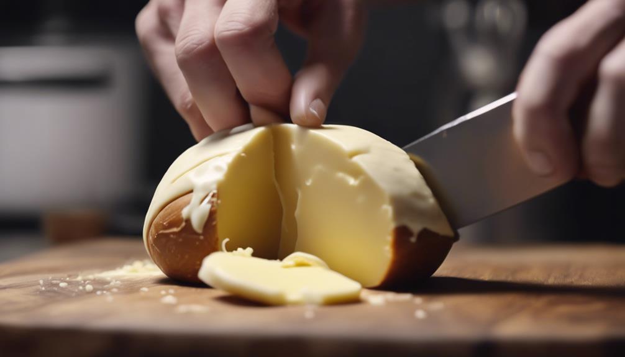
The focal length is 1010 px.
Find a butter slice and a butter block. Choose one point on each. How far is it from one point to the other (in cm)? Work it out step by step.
Butter slice: pixel (278, 278), depth: about 34.4 cm
Butter block: pixel (299, 203), depth: about 39.0 cm
Difference across the image: about 2.5 cm
Depth difference = 39.0 - 34.4 = 4.6 cm
Straight-line distance = sqrt(difference across the image^2 + depth difference^2) = sqrt(2.5^2 + 4.6^2) = 5.2 cm
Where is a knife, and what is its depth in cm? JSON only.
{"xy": [478, 165], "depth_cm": 37.8}
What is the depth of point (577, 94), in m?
0.336
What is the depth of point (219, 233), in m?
0.375
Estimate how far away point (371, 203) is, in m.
0.367
